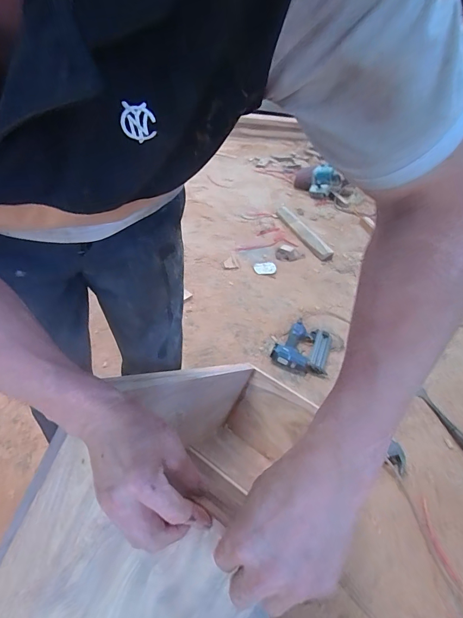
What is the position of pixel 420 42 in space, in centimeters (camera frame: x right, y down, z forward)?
(10.4, -14.7, 18.9)

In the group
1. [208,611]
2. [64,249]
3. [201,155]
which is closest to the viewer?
[201,155]

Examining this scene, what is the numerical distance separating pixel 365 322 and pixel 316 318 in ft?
4.067

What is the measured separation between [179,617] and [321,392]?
0.952m

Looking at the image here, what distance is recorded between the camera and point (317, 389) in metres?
1.220

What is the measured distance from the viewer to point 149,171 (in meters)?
0.264

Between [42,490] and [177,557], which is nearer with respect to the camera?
[177,557]

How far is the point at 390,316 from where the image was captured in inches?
9.47

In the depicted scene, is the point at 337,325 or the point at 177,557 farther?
the point at 337,325

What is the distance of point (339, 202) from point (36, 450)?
2305 millimetres

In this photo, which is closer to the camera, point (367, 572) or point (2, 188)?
point (2, 188)

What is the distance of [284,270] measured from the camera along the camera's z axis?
176.4 cm

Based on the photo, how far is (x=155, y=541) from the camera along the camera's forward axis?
0.291m

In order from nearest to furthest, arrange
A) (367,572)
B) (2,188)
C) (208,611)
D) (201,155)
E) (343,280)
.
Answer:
(2,188) → (201,155) → (208,611) → (367,572) → (343,280)

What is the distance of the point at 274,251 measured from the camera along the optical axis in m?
1.885

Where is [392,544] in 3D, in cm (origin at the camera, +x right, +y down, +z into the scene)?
(40.4, 59.0, 86.0)

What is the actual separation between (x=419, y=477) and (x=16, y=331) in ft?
3.622

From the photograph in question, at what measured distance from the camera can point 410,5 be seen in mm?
179

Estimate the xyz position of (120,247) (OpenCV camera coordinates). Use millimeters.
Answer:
(-172, -94, 529)

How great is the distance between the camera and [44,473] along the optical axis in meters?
0.414

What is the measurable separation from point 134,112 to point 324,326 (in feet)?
4.351

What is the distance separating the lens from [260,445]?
0.987m
